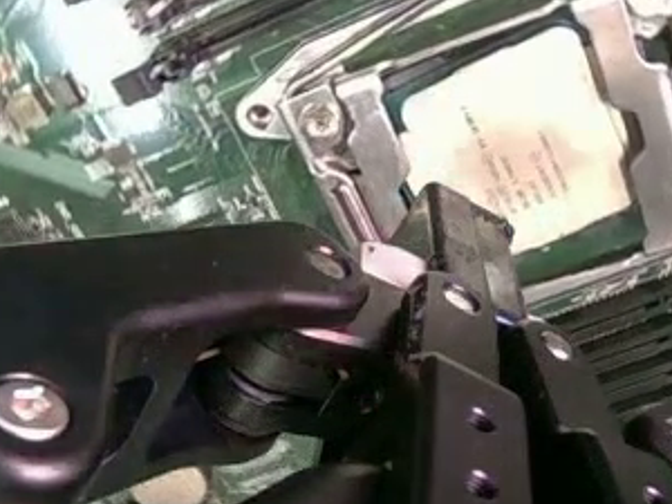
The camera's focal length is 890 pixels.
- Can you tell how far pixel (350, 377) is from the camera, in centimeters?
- 11.6 centimeters.
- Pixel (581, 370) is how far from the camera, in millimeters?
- 125 millimeters.
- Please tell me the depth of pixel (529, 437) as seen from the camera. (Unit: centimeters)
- 11.2 centimeters.
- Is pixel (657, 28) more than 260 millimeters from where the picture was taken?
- No.
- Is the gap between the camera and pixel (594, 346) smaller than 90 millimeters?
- No.
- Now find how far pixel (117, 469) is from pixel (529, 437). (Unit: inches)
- 2.0 inches.
